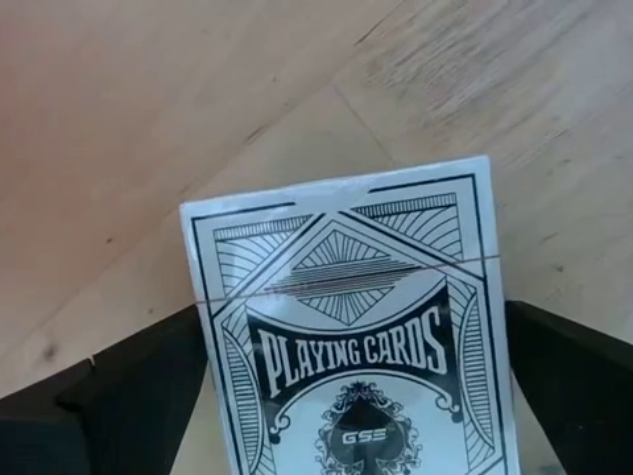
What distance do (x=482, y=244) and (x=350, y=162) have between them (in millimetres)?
37

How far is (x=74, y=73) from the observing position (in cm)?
10.5

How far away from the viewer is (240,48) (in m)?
0.103

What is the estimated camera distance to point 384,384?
0.090 meters

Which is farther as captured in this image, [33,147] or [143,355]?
[33,147]

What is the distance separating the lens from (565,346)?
0.272 ft

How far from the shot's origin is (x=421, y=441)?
0.091 metres

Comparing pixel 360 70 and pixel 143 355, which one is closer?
pixel 143 355

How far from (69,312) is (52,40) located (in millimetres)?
69

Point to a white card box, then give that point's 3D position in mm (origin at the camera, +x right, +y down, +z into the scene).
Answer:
(354, 329), at (8, 19, 89)

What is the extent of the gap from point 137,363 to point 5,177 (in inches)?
2.81

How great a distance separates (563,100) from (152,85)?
9.9 centimetres

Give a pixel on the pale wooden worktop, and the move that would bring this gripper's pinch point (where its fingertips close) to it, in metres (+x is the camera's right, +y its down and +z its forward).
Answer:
[87,157], offset (-0.067, -0.040, -0.002)

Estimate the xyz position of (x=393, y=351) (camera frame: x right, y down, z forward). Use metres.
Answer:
(0.016, 0.024, 0.089)

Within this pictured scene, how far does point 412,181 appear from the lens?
0.280 feet

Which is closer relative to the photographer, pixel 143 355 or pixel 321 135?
pixel 143 355

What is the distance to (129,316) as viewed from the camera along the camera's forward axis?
0.365 ft

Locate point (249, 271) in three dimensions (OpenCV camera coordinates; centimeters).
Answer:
(-1.4, 0.7, 8.9)

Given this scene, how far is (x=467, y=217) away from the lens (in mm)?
86
